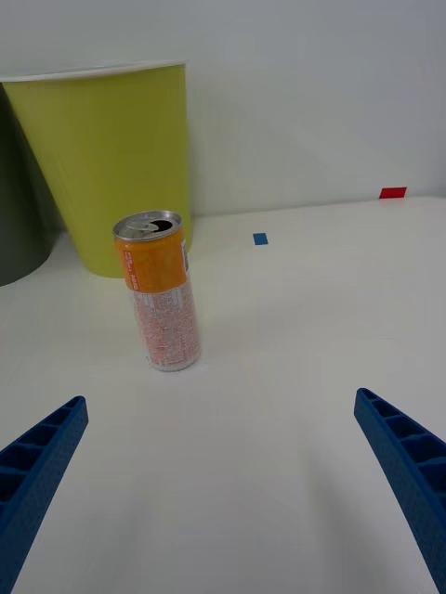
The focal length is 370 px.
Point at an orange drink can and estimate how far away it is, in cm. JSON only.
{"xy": [153, 256], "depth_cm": 25.6}
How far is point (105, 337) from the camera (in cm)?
37.5
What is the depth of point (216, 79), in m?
0.504
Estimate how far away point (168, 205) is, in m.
0.443
